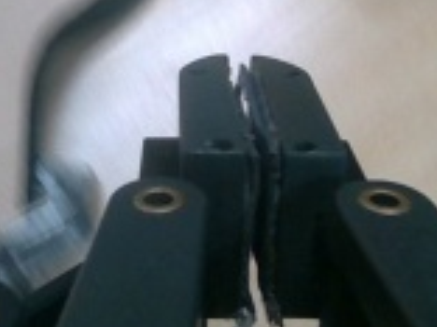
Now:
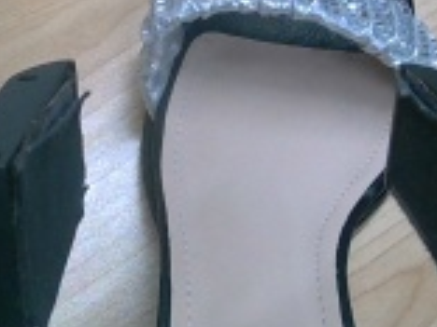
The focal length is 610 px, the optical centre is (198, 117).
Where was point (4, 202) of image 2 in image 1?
on the gripper
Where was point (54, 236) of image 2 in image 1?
on the gripper
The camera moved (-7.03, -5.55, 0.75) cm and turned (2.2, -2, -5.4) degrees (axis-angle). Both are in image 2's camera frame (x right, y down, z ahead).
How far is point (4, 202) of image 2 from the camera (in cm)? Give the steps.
Same point in image 1: it moves with the camera, so can't triangulate
Estimated depth: about 7.7 cm
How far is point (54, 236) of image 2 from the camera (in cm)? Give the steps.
Same point in image 1: it moves with the camera, so can't triangulate
Estimated depth: about 9.3 cm
